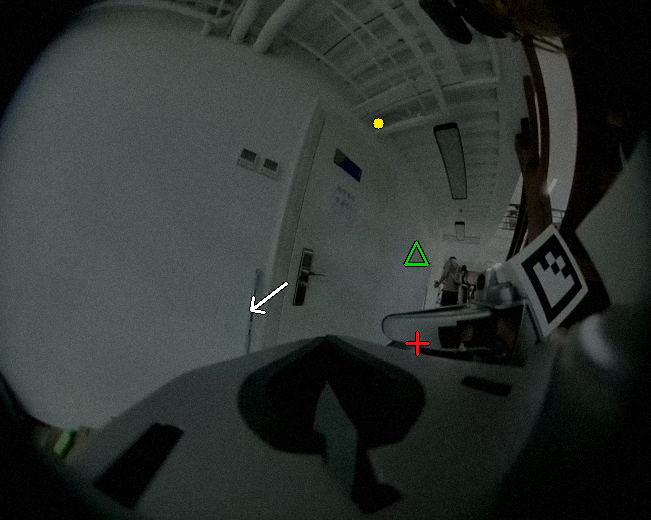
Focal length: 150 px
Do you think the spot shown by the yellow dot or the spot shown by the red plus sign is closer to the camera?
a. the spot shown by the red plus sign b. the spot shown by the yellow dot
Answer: a.
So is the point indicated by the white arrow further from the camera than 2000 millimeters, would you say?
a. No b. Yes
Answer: a.
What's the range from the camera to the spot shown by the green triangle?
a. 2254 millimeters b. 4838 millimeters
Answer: a.
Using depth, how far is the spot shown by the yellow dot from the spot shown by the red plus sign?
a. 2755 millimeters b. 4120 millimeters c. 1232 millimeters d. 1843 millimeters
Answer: d.
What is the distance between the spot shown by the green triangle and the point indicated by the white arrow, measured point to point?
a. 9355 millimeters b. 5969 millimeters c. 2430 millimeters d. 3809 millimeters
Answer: c.
